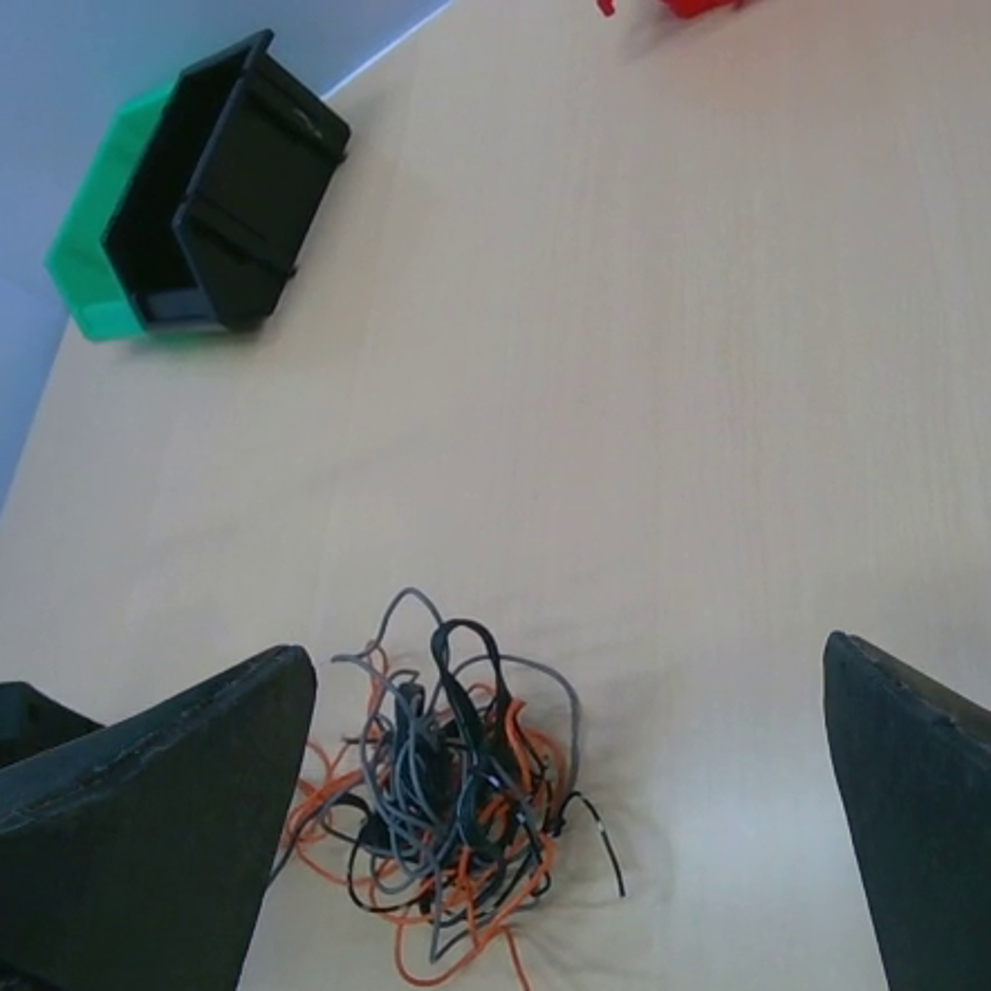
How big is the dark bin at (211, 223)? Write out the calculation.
Real size ≈ 17.9 cm
Edges: (161, 329), (286, 71)
Size in pixels = √((286 − 161)² + (329 − 71)²) = 287 px
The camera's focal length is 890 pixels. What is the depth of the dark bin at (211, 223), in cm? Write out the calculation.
Distance = focal length × real size / size in pixels = 890 × 17.9 / 287 = 55.5 cm
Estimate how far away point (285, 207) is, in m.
0.553
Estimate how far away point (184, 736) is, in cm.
10.2
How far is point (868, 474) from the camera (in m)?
0.270
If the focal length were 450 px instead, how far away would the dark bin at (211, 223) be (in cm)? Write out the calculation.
Distance = focal length × real size / size in pixels = 450 × 17.9 / 287 = 28.1 cm
